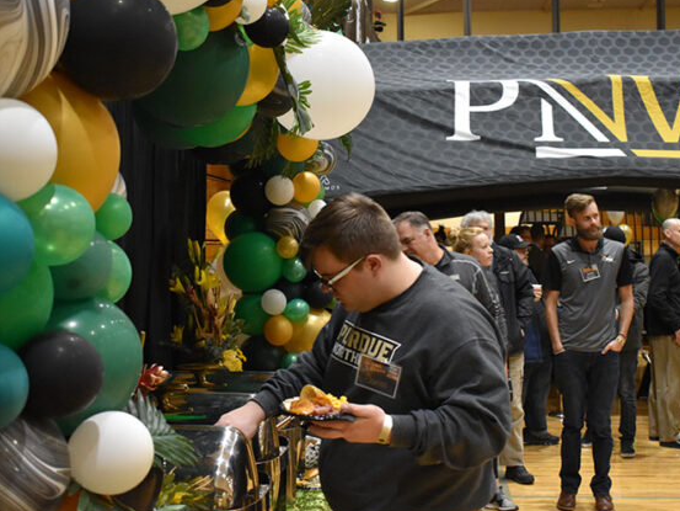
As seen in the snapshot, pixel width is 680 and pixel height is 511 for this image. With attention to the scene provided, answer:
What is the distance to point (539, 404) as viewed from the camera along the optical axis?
6374 millimetres

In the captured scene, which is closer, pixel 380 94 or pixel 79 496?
pixel 79 496

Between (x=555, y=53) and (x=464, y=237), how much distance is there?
211cm

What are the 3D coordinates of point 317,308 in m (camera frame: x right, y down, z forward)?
(-0.10, 0.24, 3.94)

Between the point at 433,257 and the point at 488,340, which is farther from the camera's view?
the point at 433,257

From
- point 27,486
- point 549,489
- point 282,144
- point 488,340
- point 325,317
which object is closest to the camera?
point 27,486

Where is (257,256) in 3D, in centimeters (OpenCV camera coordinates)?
(-35, 1, 365)

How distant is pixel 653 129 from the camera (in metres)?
5.35

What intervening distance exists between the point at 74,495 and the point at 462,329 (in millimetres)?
787

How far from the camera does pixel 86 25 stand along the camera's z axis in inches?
46.4

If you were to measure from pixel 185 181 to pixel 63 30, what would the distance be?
2.97 m

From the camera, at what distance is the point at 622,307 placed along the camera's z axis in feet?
14.7

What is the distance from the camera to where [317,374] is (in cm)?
203

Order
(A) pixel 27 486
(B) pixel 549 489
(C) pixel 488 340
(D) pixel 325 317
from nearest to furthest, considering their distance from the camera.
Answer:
(A) pixel 27 486, (C) pixel 488 340, (D) pixel 325 317, (B) pixel 549 489

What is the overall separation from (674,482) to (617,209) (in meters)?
4.36

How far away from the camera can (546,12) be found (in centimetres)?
1270

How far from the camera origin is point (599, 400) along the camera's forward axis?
4364 millimetres

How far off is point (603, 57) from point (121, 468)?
5320 mm

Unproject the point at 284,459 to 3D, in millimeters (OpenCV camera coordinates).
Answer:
(-189, 695, 2907)

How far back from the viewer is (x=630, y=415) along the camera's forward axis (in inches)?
229

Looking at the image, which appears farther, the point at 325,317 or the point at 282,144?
the point at 325,317

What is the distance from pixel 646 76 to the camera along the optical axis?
5484mm

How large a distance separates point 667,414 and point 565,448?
211 cm
